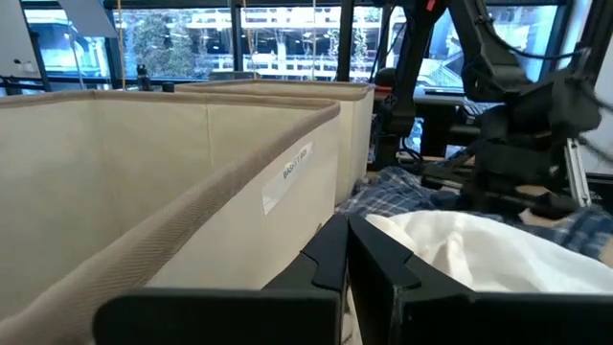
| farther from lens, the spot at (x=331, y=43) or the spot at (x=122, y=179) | The spot at (x=331, y=43) |
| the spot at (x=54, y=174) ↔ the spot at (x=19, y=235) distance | 6.2 centimeters |
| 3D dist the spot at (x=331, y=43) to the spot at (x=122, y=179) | 300.6 centimeters |
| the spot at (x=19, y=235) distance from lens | 27.8 centimeters |
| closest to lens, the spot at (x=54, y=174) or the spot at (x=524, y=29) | The spot at (x=54, y=174) |
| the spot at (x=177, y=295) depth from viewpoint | 3.4 centimeters |
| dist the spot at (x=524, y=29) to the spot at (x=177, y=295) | 337.8 centimeters |
